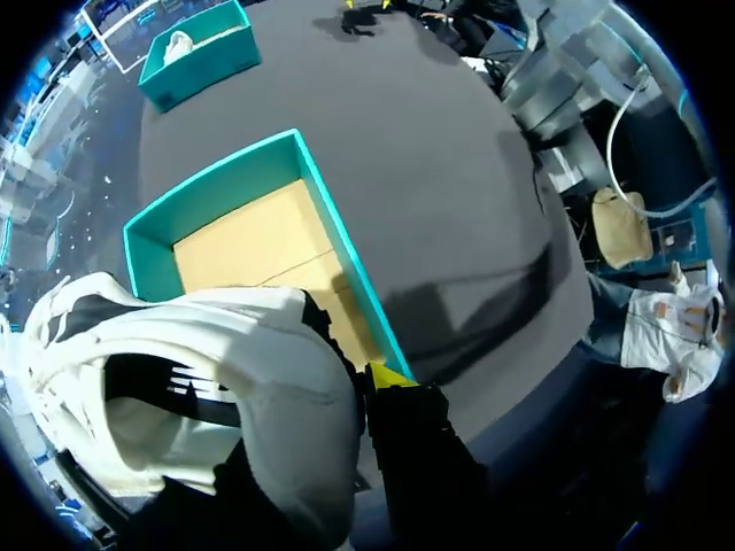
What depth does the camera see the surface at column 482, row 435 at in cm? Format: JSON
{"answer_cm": 110.6}
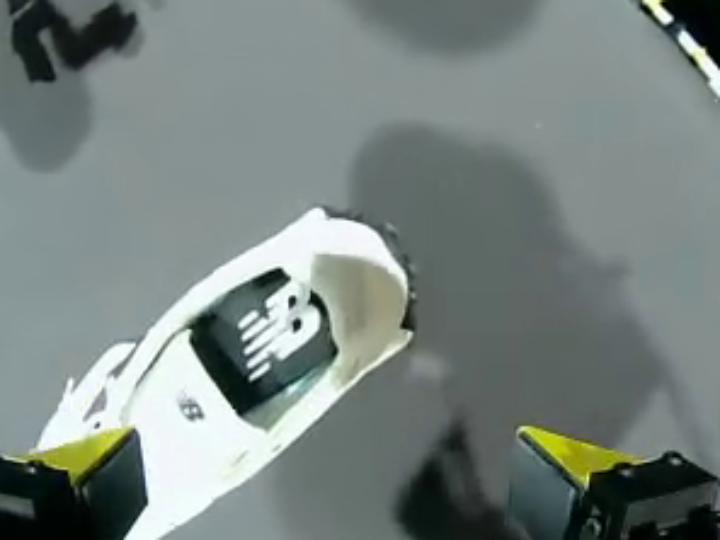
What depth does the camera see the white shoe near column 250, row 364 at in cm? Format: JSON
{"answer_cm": 26.8}
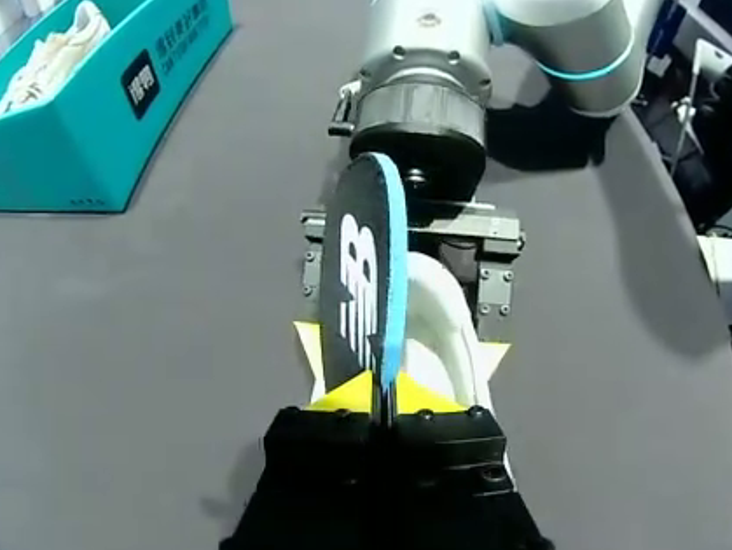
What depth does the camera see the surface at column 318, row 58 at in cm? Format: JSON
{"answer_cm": 41.2}
